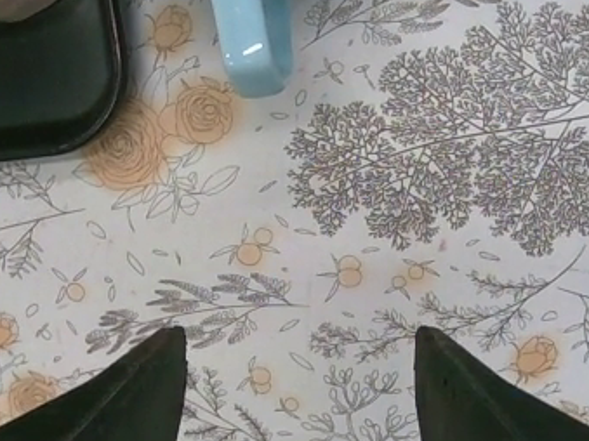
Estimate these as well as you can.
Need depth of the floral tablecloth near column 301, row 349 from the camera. ~32.3 centimetres
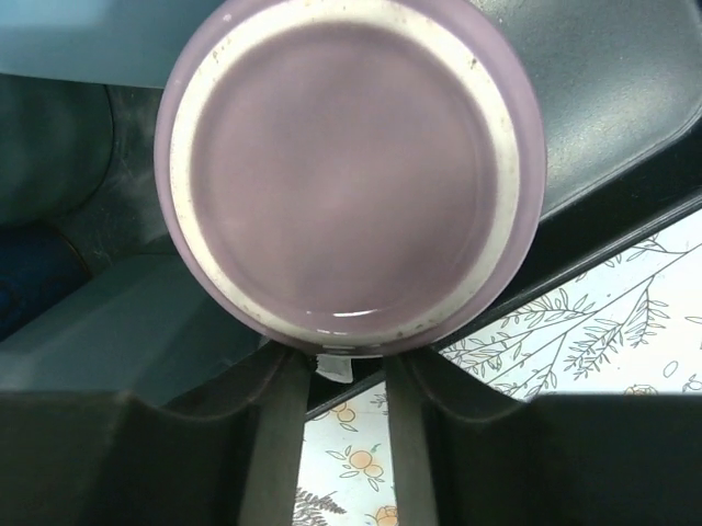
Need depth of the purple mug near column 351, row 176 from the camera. ~9.5 centimetres
